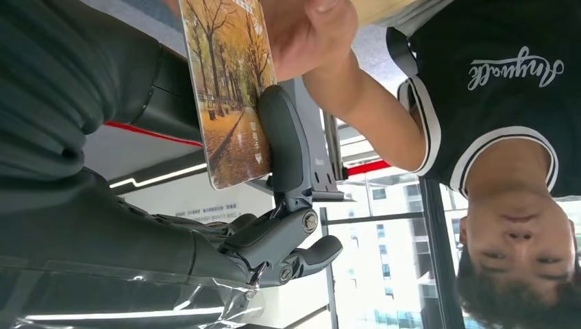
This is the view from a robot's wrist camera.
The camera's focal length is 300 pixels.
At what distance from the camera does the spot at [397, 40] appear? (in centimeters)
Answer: 86.4
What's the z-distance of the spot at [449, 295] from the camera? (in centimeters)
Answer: 368.3
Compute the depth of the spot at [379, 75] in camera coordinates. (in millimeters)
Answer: 2789
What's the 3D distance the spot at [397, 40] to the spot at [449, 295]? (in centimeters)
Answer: 383.7
